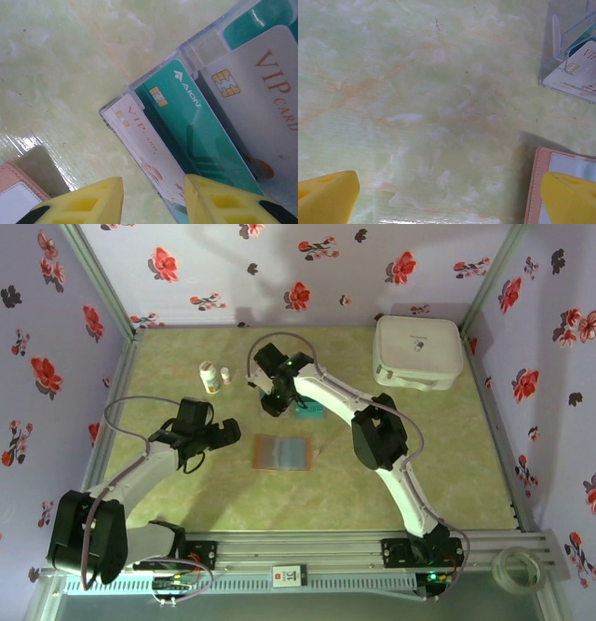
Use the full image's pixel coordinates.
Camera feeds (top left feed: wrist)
[request] Say whether the arm needs to shift left or right to align with the bigger white VIP card at pixel (260, 94). Reply in plain English.
[reply] Going by the photo, right.
[request] So is the teal card at pixel (186, 121) left of the fingers, or right of them? Reply in plain English.
[reply] Easy: right.
[request] how far is the teal card at pixel (186, 121) in front of gripper along the direction its pointing
Reply in plain English.
[reply] Roughly 0.011 meters.
[request] How much distance separates the camera from the bigger white VIP card at pixel (260, 94)? Reply in plain English.
[reply] Depth: 0.067 meters.
